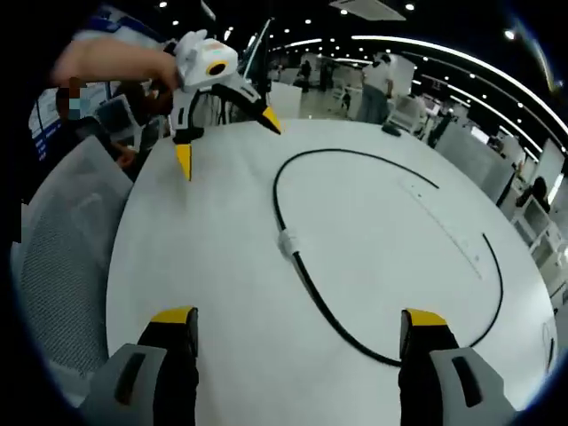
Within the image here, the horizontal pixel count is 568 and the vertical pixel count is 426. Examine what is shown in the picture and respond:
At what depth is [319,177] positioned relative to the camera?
327 mm

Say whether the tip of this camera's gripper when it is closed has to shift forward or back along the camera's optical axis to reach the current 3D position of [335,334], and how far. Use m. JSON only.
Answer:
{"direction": "forward", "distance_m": 0.024}

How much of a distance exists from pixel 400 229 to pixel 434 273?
0.09 metres

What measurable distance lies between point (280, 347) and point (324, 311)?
0.06 m

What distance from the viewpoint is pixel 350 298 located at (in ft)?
0.58

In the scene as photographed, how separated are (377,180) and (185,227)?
0.34 meters

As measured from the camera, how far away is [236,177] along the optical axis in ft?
1.03

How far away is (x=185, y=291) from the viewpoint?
168 mm

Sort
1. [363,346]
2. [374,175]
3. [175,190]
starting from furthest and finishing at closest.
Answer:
[374,175] > [175,190] > [363,346]

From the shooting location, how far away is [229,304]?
16.5 cm

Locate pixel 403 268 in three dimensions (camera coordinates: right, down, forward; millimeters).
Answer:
(141, 61, 201)

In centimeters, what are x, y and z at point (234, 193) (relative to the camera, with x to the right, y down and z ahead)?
(-8.9, -4.3, 28.4)

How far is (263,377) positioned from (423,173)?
1.732 feet

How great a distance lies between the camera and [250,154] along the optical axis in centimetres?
37.6

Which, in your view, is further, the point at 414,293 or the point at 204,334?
the point at 414,293

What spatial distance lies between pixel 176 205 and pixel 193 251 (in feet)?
0.34

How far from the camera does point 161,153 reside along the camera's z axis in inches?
15.72

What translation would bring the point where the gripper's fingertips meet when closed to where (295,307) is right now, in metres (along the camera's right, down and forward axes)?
(0.000, 0.023, 0.043)

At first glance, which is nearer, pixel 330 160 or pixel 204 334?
pixel 204 334

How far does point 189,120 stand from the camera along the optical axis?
195 millimetres

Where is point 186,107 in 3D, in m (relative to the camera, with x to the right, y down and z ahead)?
(-0.139, -0.150, 0.189)

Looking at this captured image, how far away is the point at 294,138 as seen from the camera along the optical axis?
17.65 inches

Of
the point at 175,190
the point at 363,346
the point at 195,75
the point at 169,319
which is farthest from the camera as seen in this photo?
the point at 175,190

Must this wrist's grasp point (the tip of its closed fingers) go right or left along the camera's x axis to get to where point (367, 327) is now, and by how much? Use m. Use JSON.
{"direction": "right", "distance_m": 0.072}

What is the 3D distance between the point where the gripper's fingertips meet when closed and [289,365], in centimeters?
6.5

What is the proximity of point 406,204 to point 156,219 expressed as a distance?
16.39 inches

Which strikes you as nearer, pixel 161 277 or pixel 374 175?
pixel 161 277
